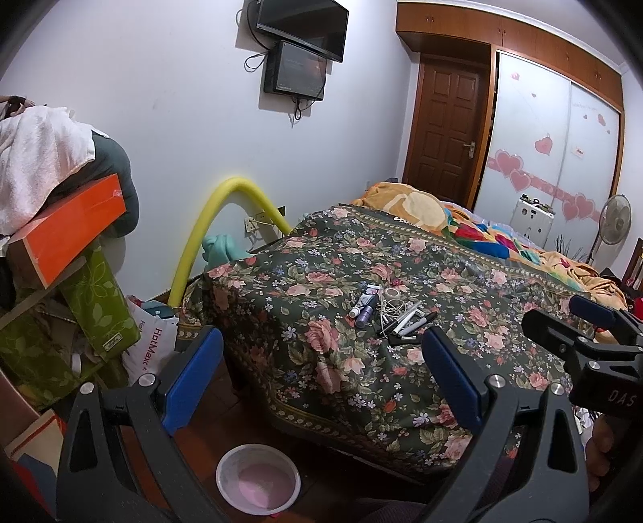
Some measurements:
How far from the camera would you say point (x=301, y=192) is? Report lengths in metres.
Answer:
1.567 m
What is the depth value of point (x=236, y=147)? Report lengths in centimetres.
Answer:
103.2 cm
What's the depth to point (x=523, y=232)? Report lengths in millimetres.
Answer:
1477 mm
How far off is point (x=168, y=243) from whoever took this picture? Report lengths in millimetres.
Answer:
927 mm
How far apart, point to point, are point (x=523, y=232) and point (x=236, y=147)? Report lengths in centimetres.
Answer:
208.7 cm
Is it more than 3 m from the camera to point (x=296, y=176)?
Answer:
No
